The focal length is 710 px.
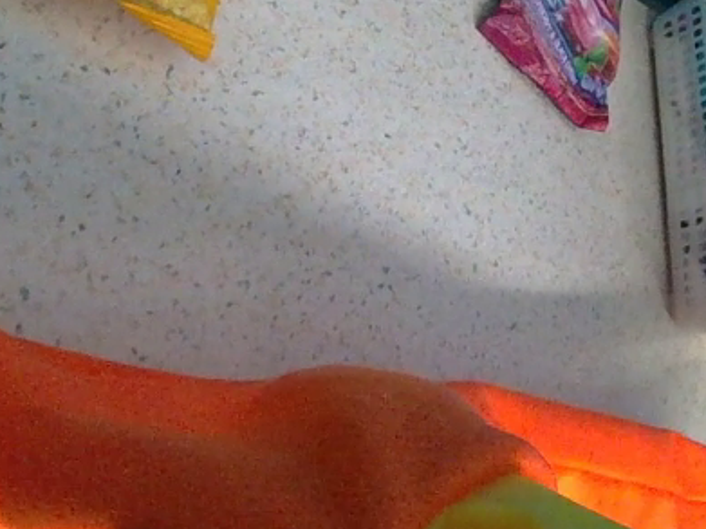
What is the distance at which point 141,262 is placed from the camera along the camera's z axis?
26.1 centimetres

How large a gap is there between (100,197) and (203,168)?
0.045 m

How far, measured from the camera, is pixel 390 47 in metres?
0.368

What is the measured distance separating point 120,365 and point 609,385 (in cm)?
36.3

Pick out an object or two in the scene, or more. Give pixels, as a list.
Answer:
- orange cloth (336, 443)

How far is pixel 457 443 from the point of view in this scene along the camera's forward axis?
0.079 m

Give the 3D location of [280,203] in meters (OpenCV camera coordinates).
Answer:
(-0.031, -0.027, 0.308)

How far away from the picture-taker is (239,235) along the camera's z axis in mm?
292

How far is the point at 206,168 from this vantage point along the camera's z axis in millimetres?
284

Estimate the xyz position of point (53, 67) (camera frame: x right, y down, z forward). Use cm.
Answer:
(-10.6, -7.0, 24.5)

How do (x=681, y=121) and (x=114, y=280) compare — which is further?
(x=681, y=121)

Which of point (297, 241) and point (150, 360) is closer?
point (150, 360)

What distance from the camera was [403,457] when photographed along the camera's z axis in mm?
81

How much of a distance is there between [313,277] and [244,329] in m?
0.043

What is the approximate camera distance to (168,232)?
0.270 metres

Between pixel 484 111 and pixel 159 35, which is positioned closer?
pixel 159 35

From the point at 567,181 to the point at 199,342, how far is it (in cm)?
30.3

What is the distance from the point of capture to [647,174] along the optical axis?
56.8 centimetres
